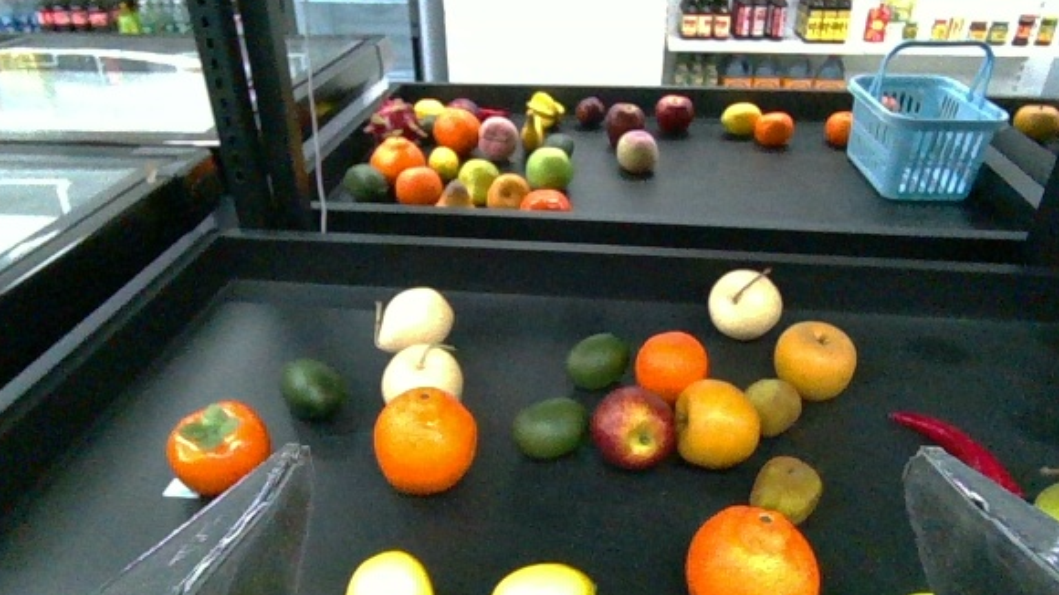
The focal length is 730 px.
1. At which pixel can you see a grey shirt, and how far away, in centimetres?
grey shirt not visible
